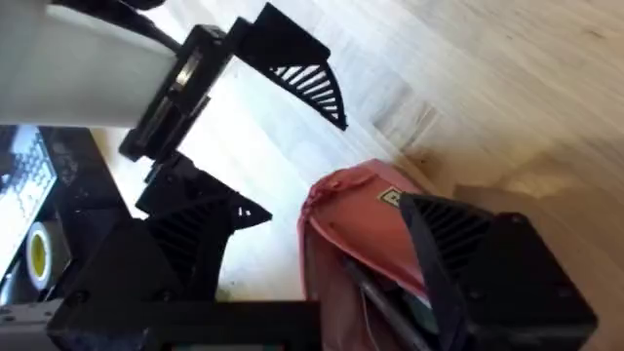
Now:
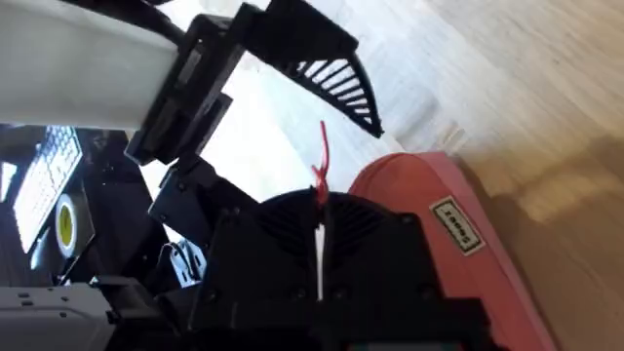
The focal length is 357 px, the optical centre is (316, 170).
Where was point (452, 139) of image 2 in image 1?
[425, 119]
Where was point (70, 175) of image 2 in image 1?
[43, 201]
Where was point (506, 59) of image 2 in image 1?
[466, 40]
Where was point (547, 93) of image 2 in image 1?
[506, 66]
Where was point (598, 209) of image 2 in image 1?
[562, 164]
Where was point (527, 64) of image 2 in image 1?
[486, 43]
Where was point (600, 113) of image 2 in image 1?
[553, 79]
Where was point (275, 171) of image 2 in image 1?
[258, 170]
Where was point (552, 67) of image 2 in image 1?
[507, 43]
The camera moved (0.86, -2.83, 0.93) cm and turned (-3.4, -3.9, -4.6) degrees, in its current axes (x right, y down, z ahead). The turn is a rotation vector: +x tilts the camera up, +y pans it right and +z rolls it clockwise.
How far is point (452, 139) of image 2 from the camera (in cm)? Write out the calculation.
Same point in image 1: (425, 119)
Lens distortion: small
Without the rotation = (425, 119) rotated by (3.4, 3.9, 4.6) degrees = (458, 106)
Shift in y = 106 - 139 = -33 px
Pixels from centre = 106 - 170 = -64 px
Depth = (focal length * move down - pixels from centre * move ahead) / shift = (357 * (-2.83) - (-64) * 0.93) / (-33) = (-1010.31 - (-59.52)) / (-33) = -950.79 / (-33) = 28.8 cm
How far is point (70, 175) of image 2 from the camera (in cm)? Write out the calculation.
Same point in image 1: (43, 201)
Lens distortion: small
Without the rotation = (43, 201) rotated by (3.4, 3.9, 4.6) degrees = (79, 159)
Shift in y = 159 - 175 = -16 px
Pixels from centre = 159 - 170 = -11 px
Depth = (focal length * move down - pixels from centre * move ahead) / shift = (357 * (-2.83) - (-11) * 0.93) / (-16) = (-1010.31 - (-10.23)) / (-16) = -1000.08 / (-16) = 62.5 cm
